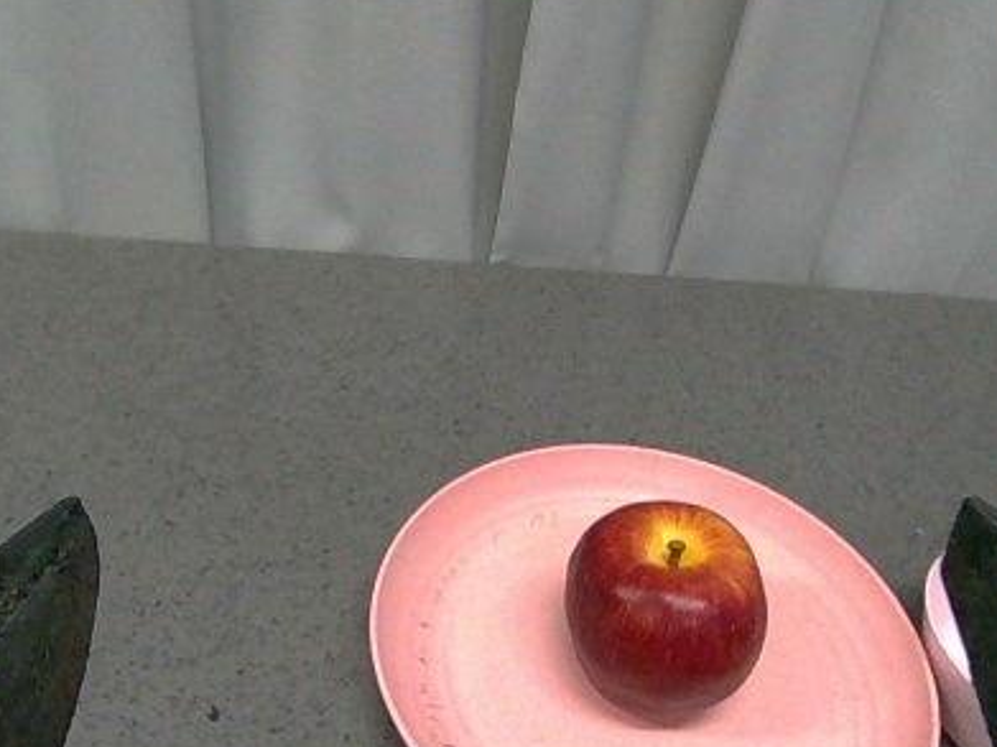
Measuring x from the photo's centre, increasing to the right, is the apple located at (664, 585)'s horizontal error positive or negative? Positive
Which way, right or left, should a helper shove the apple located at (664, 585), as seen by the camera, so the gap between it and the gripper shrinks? Left
